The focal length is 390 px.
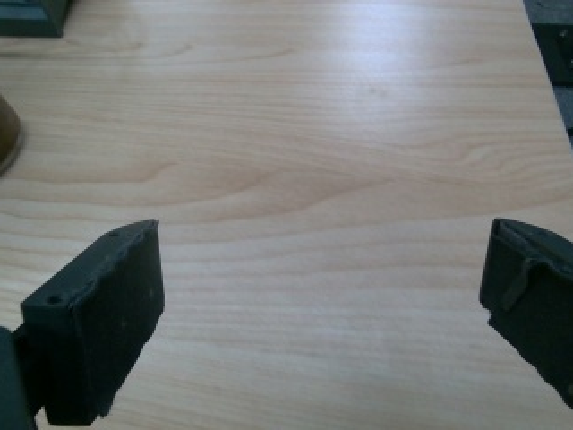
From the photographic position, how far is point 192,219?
7.11 inches

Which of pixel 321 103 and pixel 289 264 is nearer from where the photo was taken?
pixel 289 264

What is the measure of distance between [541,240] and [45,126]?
240 millimetres

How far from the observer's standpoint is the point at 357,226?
17.4cm

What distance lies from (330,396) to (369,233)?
2.72 inches

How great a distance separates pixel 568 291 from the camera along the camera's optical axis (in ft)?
0.22

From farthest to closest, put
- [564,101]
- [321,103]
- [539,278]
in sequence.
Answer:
[564,101]
[321,103]
[539,278]

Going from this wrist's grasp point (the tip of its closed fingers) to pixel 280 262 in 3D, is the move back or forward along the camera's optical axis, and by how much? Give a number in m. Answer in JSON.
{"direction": "forward", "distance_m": 0.054}

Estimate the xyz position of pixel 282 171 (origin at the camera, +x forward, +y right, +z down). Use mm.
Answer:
(193, -2, -22)

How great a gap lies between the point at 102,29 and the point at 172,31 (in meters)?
0.05

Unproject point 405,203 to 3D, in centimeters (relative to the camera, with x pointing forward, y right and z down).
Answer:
(17.9, 5.5, -0.5)

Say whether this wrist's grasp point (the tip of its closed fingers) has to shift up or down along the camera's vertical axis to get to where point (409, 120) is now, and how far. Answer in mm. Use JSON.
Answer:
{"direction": "up", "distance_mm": 56}

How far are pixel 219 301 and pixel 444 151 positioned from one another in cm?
13.1

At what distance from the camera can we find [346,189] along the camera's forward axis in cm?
18.5

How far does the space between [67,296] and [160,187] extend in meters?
0.13

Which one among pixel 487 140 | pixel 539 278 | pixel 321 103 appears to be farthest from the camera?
pixel 321 103

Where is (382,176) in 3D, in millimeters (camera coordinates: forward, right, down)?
(188, 46, -19)

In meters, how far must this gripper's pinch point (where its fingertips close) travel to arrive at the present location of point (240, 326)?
0.06

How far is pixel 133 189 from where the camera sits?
19.1 cm

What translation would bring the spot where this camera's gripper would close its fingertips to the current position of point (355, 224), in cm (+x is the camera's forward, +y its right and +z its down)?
(6.2, 2.1, -0.2)

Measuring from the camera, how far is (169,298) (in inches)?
6.34

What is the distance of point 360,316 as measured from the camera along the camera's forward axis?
0.15 meters

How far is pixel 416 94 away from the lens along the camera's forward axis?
216mm

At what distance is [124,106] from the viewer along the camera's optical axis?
22.3cm

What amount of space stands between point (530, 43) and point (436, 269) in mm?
171

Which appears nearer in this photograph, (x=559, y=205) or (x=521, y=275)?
(x=521, y=275)

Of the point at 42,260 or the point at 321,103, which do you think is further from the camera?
the point at 321,103
